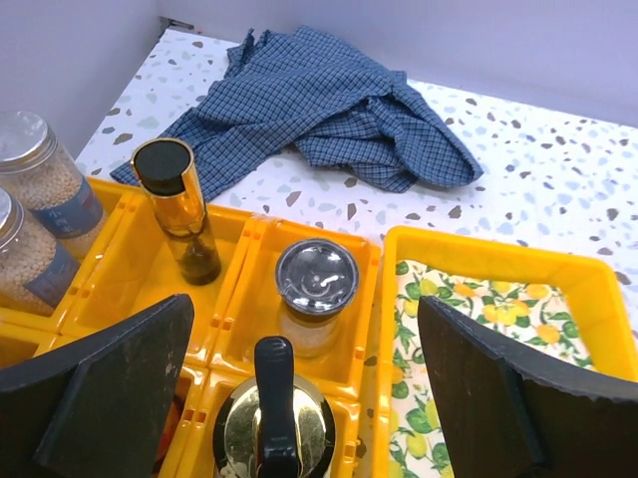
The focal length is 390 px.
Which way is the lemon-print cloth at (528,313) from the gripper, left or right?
right
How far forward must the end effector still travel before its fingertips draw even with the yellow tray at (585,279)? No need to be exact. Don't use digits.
one hundred sixty-five millimetres
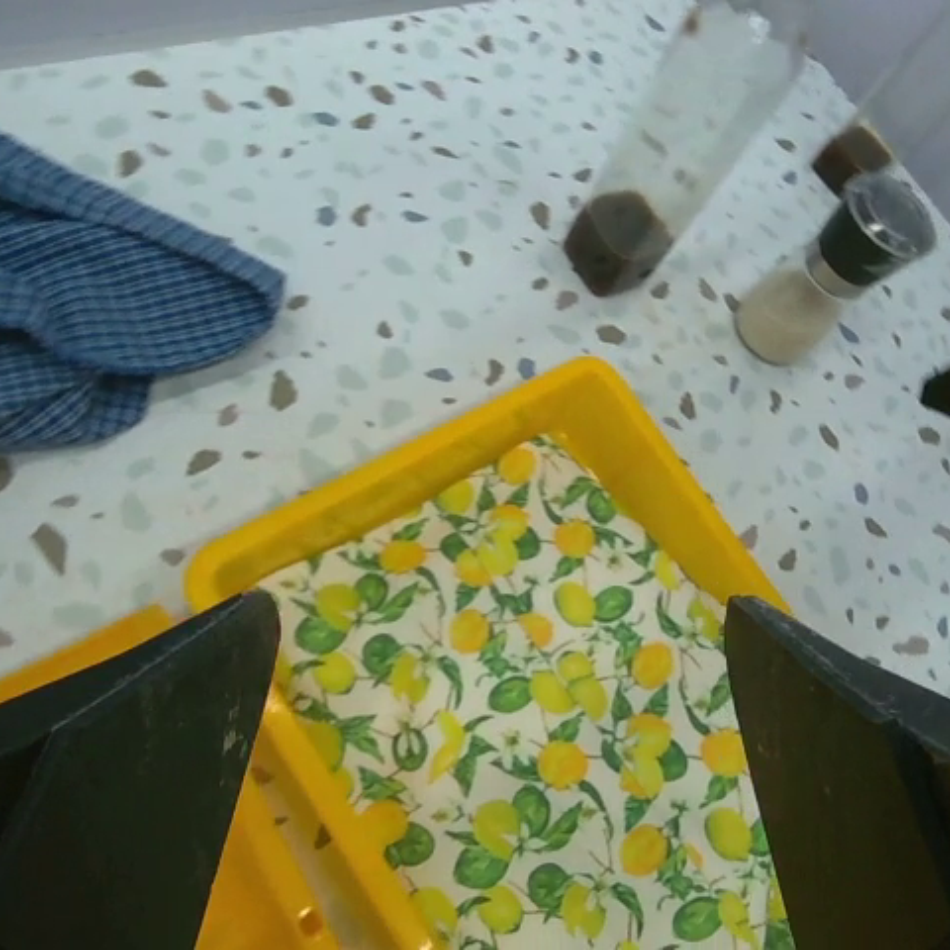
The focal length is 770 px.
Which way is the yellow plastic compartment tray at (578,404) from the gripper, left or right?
right
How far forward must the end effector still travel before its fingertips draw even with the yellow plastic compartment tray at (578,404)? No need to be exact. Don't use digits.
two hundred forty-four millimetres
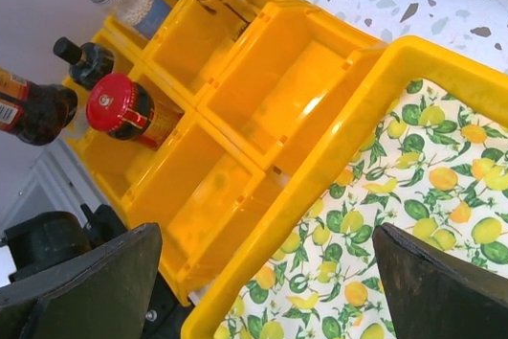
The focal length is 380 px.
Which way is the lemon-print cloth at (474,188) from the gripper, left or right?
right
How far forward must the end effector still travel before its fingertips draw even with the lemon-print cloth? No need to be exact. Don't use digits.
one hundred twenty-six millimetres
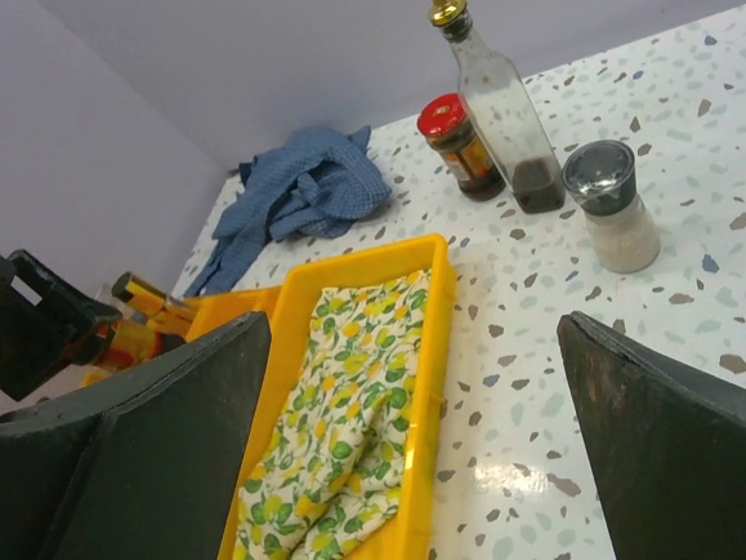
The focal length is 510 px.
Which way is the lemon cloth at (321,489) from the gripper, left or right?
left
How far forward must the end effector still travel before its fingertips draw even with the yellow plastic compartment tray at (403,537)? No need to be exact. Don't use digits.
seven millimetres
